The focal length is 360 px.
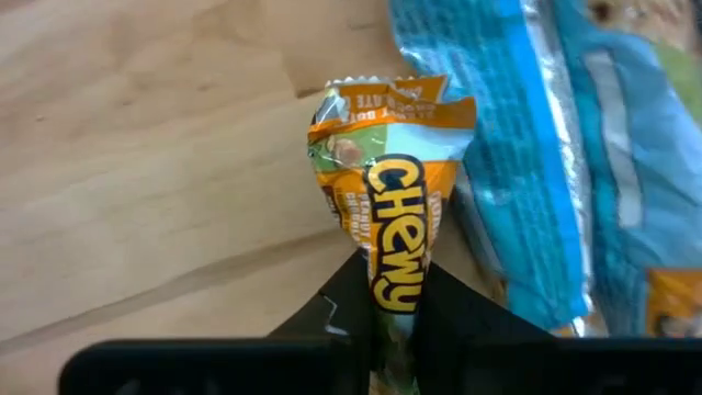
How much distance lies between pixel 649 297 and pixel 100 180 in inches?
5.79

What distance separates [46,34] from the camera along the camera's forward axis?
87mm

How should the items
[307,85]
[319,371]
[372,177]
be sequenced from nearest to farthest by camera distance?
1. [319,371]
2. [372,177]
3. [307,85]

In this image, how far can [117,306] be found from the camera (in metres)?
0.111

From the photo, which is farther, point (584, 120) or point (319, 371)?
point (584, 120)

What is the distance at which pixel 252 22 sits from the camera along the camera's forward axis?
0.089 metres

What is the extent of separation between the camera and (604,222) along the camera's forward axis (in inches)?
3.32

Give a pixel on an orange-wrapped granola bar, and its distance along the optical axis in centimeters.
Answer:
[386, 188], 7.3 centimeters

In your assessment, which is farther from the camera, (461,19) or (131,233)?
(131,233)

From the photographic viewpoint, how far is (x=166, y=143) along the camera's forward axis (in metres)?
0.097

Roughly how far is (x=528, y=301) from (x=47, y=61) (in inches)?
5.41

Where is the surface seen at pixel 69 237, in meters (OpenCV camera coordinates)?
(-0.084, 0.011, 0.104)

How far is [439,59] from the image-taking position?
0.079 m

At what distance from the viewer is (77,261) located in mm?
106

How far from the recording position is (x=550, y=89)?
77mm

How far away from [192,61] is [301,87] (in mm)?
28

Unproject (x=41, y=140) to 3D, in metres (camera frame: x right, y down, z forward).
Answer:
(-0.085, -0.016, 0.095)
